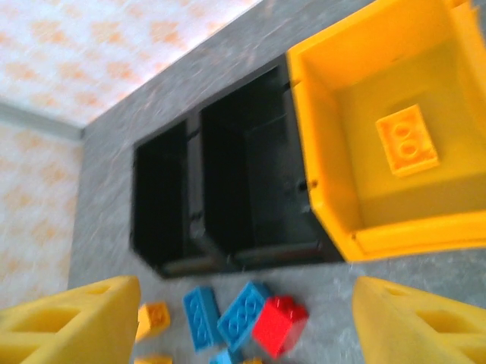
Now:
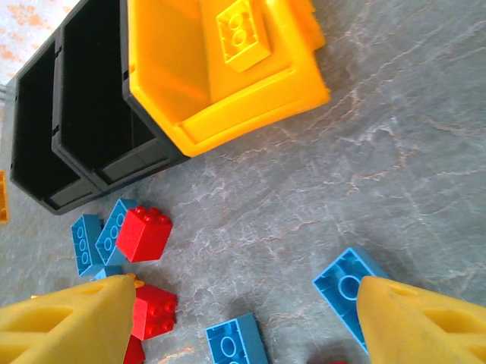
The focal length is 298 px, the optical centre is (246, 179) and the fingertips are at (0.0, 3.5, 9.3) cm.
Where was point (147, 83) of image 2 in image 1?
[330, 198]
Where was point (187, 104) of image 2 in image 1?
[350, 210]
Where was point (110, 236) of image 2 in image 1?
[236, 319]
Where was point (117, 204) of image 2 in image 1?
[246, 288]
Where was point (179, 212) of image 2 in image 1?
[317, 305]
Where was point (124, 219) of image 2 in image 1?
[260, 308]
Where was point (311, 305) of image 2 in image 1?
out of view
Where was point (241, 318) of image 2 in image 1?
out of view
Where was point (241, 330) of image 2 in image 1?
out of view
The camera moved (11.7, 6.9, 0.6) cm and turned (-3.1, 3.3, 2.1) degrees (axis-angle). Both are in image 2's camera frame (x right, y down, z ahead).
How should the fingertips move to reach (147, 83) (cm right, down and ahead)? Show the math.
Same point in image 1: (330, 198)
Lens distortion: small
Without the rotation = (330, 198) rotated by (3.1, -3.3, -2.1) degrees = (312, 179)
Shift in x = 312 - 147 = 165 px
Pixels from centre = 312 - 246 = 66 px
Depth = (focal length · move right - pixels from centre · move ahead) / shift = (298 · 11.7 - 66 · 0.6) / 165 = (3486.6 - 39.6) / 165 = 3447 / 165 = 20.9 cm
Right of the camera = (x - centre x) · depth / focal length = (147 - 246) · 20.9 / 298 = -6.9 cm
Down from the camera = (y - centre y) · depth / focal length = (83 - 179) · 20.9 / 298 = -6.7 cm
From the fingertips = (right, down, depth) - fingertips = (-6.9, -6.7, 20.9) - (0.0, 3.5, 9.3) = (-6.9, -10.2, 11.6) cm
If I closed now, would that point be between the fingertips? no
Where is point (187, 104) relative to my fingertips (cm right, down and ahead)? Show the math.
Same point in image 1: (350, 210)
Lens distortion: small
Without the rotation = (350, 210) rotated by (3.1, -3.3, -2.1) degrees = (331, 190)
Shift in x = 331 - 187 = 144 px
Pixels from centre = 331 - 246 = 85 px
Depth = (focal length · move right - pixels from centre · move ahead) / shift = (298 · 11.7 - 85 · 0.6) / 144 = (3486.6 - 51) / 144 = 3435.6 / 144 = 23.9 cm
Right of the camera = (x - centre x) · depth / focal length = (187 - 246) · 23.9 / 298 = -4.7 cm
Down from the camera = (y - centre y) · depth / focal length = (104 - 179) · 23.9 / 298 = -6.0 cm
From the fingertips = (right, down, depth) - fingertips = (-4.7, -6.0, 23.9) - (0.0, 3.5, 9.3) = (-4.7, -9.5, 14.6) cm
If I closed now, would that point be between the fingertips? no
